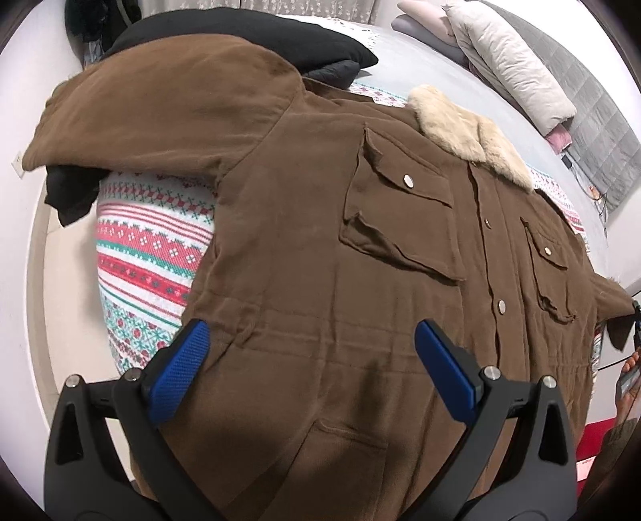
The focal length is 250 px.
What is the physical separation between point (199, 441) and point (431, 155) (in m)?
0.315

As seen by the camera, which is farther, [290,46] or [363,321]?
[290,46]

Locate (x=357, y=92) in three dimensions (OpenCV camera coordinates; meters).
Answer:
(0.071, -0.263, 0.337)

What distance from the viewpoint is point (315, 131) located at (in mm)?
197

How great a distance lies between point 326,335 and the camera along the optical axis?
128 millimetres

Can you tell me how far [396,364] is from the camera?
12.9 cm

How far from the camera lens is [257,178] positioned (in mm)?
155

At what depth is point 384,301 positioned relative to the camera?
0.149 meters

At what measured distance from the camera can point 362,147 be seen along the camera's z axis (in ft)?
0.688

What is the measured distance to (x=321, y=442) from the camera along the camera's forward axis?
3.94 inches

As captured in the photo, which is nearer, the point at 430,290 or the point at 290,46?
the point at 430,290

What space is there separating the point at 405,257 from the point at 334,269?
5.4 cm

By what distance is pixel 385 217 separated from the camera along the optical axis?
178 millimetres

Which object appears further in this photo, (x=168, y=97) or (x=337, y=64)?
(x=337, y=64)

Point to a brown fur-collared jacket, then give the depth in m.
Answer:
[320,256], 0.153 m

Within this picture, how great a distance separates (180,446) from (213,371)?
4.8 cm

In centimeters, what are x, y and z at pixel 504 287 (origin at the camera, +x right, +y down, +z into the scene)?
(18.0, 3.1, 18.0)

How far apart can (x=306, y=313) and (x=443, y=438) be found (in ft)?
0.391

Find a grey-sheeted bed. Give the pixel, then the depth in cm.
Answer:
(436, 76), 61.8 cm
